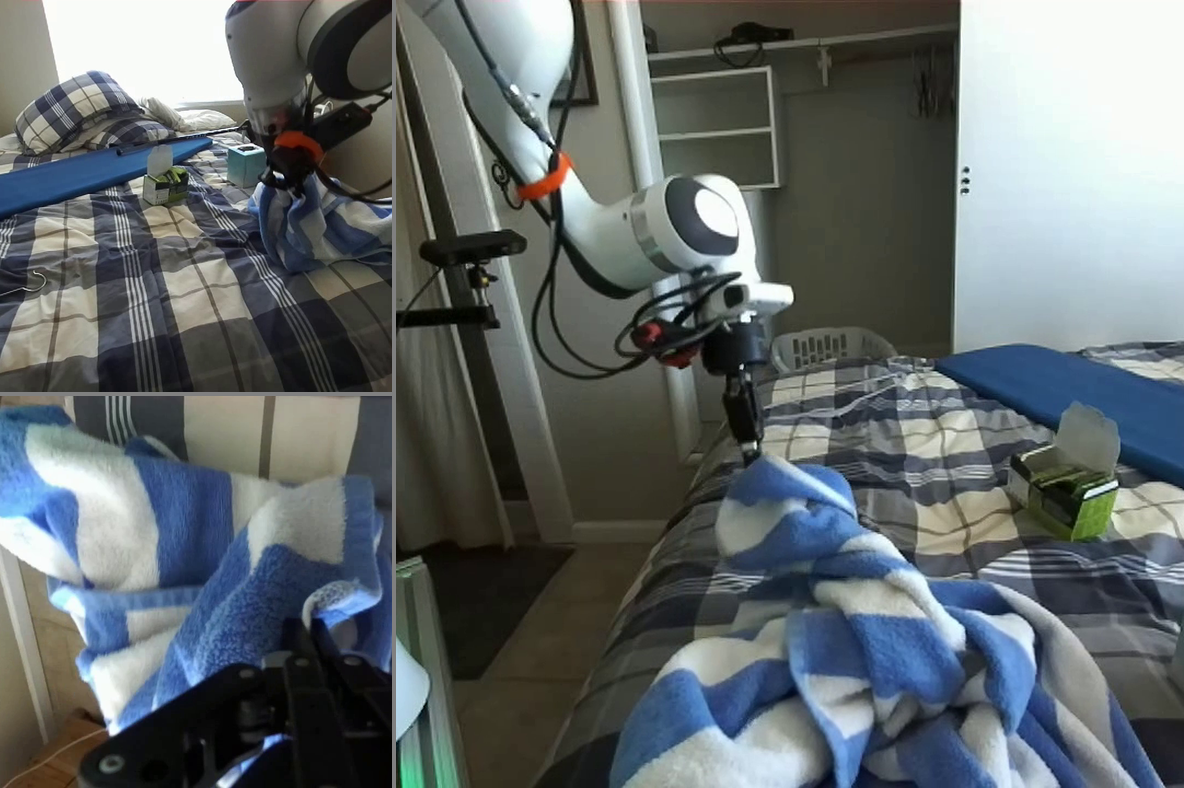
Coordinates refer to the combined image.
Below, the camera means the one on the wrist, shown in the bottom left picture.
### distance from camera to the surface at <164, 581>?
Approximately 32.4 cm

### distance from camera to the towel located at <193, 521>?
Approximately 31.7 cm

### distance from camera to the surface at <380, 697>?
Approximately 9.7 cm

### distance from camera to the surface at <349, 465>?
Approximately 31.1 cm

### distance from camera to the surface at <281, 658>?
Approximately 13.6 cm

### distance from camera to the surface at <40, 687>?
Approximately 205.2 cm

